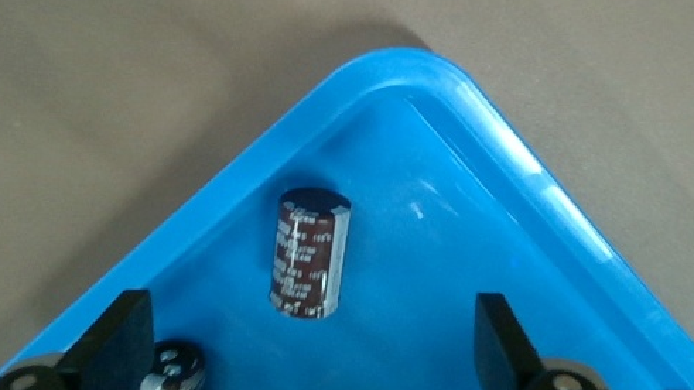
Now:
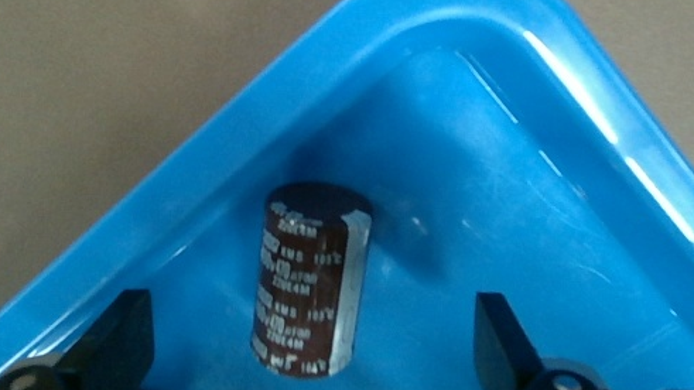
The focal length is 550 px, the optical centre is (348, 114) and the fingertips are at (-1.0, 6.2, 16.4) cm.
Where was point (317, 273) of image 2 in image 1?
[316, 247]
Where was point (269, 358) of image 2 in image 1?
[283, 305]
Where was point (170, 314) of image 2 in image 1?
[208, 283]
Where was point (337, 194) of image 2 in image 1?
[327, 195]
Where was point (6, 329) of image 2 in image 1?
[92, 304]
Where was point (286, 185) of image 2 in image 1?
[293, 190]
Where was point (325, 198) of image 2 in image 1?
[319, 198]
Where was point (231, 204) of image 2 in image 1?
[253, 203]
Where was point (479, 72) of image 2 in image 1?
[422, 114]
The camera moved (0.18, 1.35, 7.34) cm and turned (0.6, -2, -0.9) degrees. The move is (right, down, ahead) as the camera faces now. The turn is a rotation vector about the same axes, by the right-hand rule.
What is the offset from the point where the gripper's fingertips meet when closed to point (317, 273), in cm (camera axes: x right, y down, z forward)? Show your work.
Same point in image 1: (316, 247)
Lens distortion: small, but there's too little parallax to triangulate reliably
Depth by eye ≈ 13.9 cm
Right of the camera = (x − centre x) × depth ÷ focal length = (317 − 348) × 13.9 ÷ 550 = -0.8 cm
Down from the camera = (y − centre y) × depth ÷ focal length = (273 − 114) × 13.9 ÷ 550 = 4.0 cm
Offset = (right, down, depth) − fingertips = (-0.8, 4.0, 13.9) − (-1.0, 6.2, 16.4) = (0.2, -2.2, -2.5) cm
If I closed now, would that point be between the fingertips? no
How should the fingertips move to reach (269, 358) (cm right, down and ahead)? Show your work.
Same point in image 1: (283, 305)
Lens distortion: small
With the camera's turn undone = (283, 305) rotated by (-0.6, 2, 0.9) degrees = (299, 310)
Disparity in y = 310 − 358 = -48 px
Pixels from centre = 310 − 114 = 196 px
Depth = (focal length × move down − pixels from centre × move ahead) ÷ disparity = (550 × 1.35 − 196 × 7.34) ÷ (-48) = (742.5 − 1438.64) ÷ (-48) = -696.14 ÷ (-48) = 14.5 cm
Right of the camera = (x − centre x) × depth ÷ focal length = (269 − 348) × 14.5 ÷ 550 = -2.1 cm
Down from the camera = (y − centre y) × depth ÷ focal length = (358 − 114) × 14.5 ÷ 550 = 6.4 cm
Offset = (right, down, depth) − fingertips = (-2.1, 6.4, 14.5) − (-1.0, 6.2, 16.4) = (-1.1, 0.2, -1.9) cm
If I closed now, would that point be between the fingertips? yes
